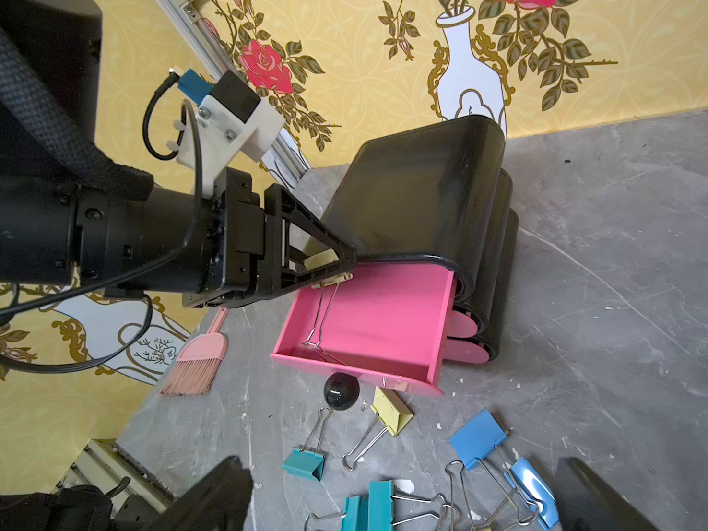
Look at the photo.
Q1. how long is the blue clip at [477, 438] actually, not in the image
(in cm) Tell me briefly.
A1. Estimated 5.0 cm.

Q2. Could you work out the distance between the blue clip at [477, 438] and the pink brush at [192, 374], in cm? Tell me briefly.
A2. About 51.0 cm apart.

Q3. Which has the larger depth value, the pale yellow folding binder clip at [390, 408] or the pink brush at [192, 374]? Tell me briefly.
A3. The pink brush is deeper.

